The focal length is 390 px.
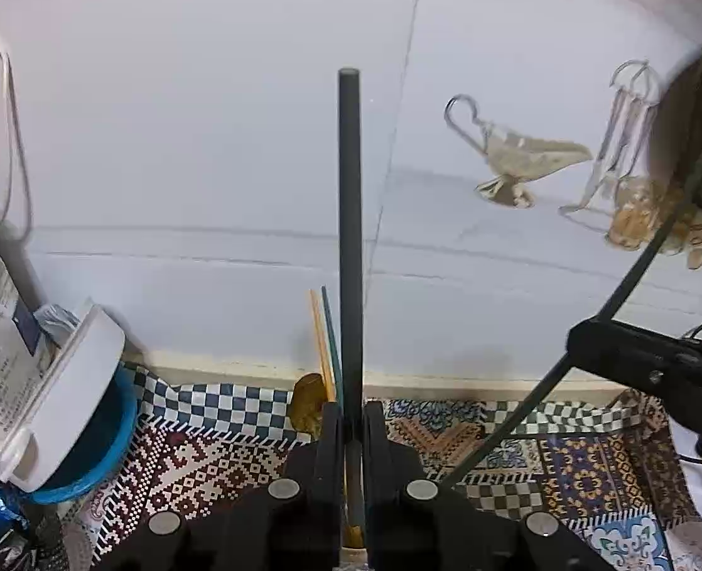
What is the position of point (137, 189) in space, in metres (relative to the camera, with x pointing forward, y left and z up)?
(0.279, 0.176, 0.083)

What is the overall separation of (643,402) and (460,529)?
480mm

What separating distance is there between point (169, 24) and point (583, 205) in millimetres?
361

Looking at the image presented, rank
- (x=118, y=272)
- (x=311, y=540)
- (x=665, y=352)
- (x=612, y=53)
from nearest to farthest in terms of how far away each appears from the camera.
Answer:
(x=311, y=540)
(x=665, y=352)
(x=612, y=53)
(x=118, y=272)

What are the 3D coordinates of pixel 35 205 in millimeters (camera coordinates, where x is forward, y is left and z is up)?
(274, 303, 85)

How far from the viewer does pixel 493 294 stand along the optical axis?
34.8 centimetres

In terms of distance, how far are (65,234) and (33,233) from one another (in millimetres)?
47

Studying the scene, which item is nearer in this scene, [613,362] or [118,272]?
[613,362]

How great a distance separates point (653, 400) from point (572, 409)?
0.115 metres

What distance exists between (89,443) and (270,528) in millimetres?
335

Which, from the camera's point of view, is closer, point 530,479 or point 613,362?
point 613,362

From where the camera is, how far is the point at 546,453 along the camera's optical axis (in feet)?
1.261

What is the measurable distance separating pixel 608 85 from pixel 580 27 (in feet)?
0.175

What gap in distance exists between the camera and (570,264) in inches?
12.90

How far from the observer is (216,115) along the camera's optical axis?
250 millimetres

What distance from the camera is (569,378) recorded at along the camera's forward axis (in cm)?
42.6

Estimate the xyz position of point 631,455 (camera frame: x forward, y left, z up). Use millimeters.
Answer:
(380, -381, -220)

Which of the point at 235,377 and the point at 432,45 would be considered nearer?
the point at 432,45

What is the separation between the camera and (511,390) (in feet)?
1.354

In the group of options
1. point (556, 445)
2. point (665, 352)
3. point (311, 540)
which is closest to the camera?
point (311, 540)

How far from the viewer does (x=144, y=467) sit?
31.6 centimetres

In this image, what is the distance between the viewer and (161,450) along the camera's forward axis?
336 mm

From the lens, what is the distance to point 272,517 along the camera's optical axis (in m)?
0.067
